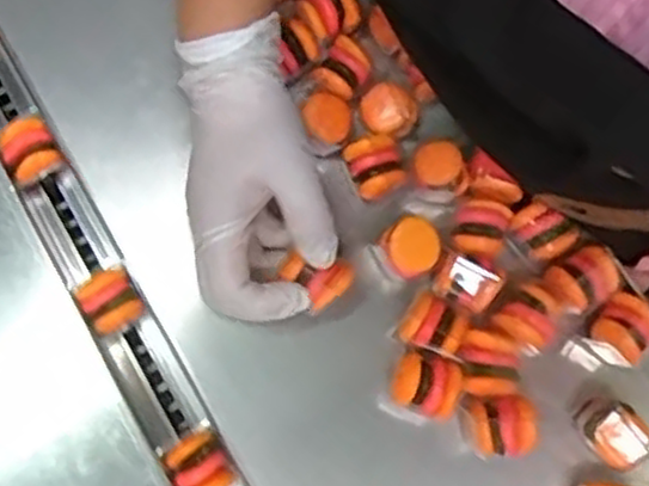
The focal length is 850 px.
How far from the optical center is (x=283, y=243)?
463 mm

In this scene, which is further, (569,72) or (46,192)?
(46,192)

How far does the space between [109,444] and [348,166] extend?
201mm

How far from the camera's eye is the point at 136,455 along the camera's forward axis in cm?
45.7

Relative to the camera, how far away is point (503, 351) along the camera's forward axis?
1.495ft

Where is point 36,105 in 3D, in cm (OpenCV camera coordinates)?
(-16.9, -8.0, 48.1)

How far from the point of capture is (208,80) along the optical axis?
0.422 metres

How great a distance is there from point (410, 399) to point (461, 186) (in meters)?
0.122

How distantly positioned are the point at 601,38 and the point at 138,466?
0.318m

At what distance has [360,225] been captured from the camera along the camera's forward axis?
1.634 feet

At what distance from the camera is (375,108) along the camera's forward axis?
1.590ft

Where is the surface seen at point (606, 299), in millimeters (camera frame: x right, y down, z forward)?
(151, 29, 478)

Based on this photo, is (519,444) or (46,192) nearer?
(519,444)

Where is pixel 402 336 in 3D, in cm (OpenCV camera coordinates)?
(4.0, 4.8, 45.8)

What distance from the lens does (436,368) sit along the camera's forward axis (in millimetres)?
454

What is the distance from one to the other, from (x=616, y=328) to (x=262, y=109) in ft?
0.734

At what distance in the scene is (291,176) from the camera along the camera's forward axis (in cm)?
40.6

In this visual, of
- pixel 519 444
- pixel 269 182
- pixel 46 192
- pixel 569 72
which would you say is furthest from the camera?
pixel 46 192

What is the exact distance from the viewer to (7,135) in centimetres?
47.2

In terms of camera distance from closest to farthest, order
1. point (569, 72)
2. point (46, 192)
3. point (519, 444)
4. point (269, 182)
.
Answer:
point (569, 72) → point (269, 182) → point (519, 444) → point (46, 192)

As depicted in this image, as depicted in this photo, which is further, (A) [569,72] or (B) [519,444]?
(B) [519,444]

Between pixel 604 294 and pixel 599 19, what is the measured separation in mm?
234

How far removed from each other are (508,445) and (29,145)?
1.011 ft
